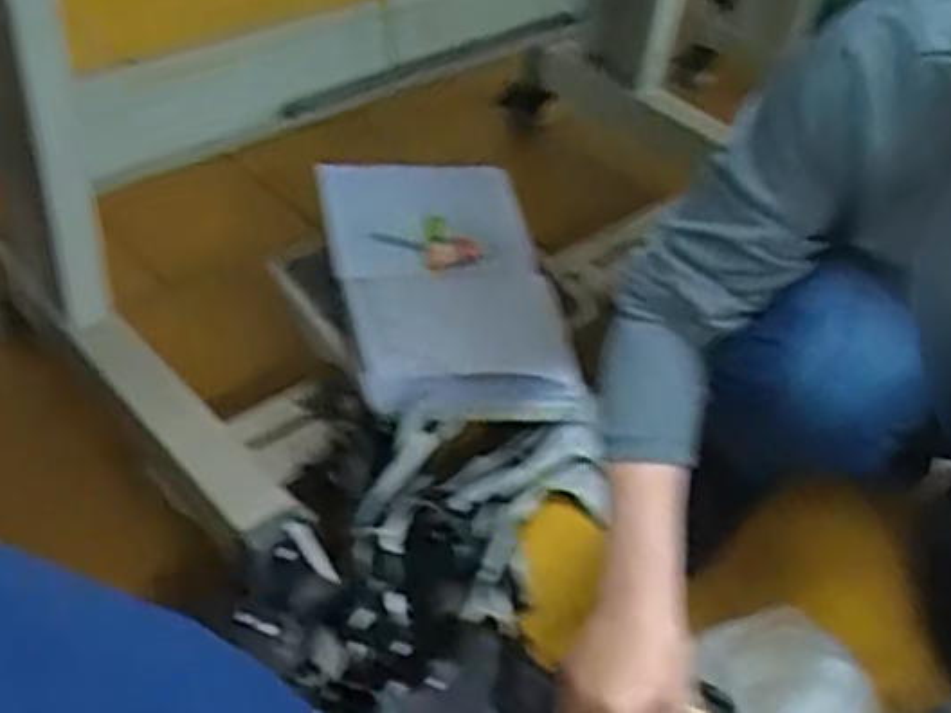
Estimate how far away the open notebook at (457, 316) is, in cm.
99.7
